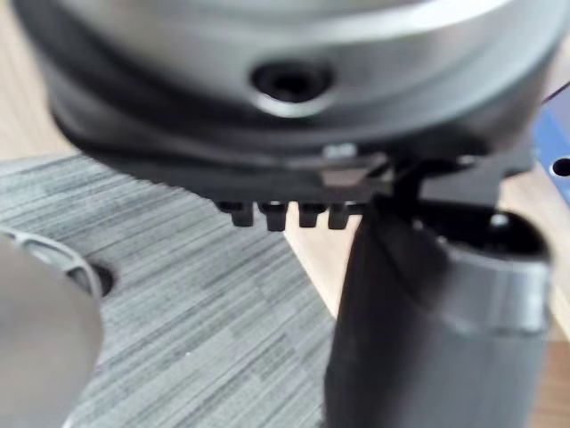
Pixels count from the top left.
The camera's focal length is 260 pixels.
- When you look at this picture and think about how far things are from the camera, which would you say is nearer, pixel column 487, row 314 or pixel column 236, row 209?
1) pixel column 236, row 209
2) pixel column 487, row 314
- 2
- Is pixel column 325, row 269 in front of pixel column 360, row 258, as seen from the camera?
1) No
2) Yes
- 1
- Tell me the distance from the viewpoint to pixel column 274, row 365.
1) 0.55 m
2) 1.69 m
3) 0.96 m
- 1
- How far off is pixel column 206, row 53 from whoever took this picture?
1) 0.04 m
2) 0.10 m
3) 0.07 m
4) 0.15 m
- 1
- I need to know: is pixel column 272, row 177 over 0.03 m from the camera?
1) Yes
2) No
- 1
